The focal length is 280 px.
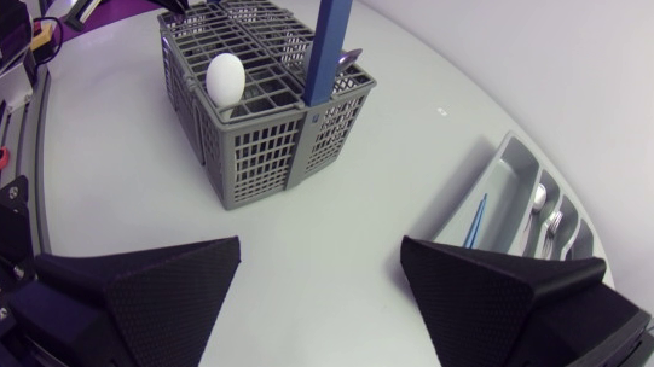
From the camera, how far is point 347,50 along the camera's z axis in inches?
19.98

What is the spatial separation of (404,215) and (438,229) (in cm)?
4.8

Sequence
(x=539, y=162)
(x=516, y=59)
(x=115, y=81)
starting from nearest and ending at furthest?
(x=115, y=81) → (x=539, y=162) → (x=516, y=59)

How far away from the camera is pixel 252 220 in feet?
0.843

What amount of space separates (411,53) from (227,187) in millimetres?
569

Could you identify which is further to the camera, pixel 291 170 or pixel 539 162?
pixel 539 162

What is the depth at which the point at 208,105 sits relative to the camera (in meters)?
0.170

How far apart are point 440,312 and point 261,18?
0.315 m

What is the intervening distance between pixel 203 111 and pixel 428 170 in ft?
0.977

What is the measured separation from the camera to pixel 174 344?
0.176ft

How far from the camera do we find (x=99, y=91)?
0.946ft

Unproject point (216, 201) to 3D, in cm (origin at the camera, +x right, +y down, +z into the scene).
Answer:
(-10.9, 1.8, 25.7)

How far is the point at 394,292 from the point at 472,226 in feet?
0.496

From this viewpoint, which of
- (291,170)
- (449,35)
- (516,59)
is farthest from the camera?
(449,35)

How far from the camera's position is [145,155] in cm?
26.0

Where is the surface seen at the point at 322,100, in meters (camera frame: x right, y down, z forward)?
(-0.003, -0.060, 0.194)

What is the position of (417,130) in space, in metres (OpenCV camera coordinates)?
(0.143, -0.082, 0.411)

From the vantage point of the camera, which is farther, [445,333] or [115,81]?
[115,81]

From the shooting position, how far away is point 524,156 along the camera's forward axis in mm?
398

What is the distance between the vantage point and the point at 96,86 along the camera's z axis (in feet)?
0.955

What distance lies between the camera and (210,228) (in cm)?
24.0

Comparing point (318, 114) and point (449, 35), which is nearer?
point (318, 114)

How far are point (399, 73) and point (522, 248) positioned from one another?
397 millimetres
